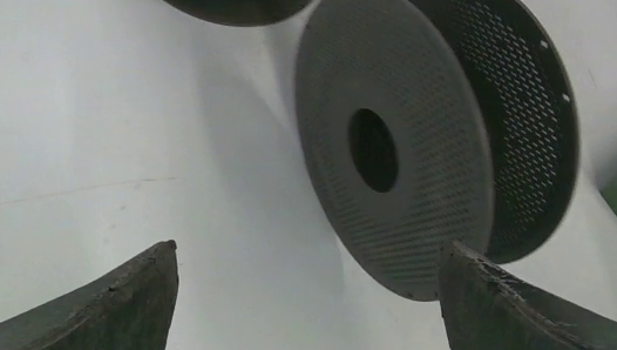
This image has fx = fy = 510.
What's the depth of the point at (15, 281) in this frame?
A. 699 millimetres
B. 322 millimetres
B

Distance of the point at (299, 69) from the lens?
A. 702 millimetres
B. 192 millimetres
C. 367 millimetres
C

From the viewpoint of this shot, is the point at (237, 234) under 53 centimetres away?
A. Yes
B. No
A

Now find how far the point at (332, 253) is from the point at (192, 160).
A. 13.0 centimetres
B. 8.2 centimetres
A

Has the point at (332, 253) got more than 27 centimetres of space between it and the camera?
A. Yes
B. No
A

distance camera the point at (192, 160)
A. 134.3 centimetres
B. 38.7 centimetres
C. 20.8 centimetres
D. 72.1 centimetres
B

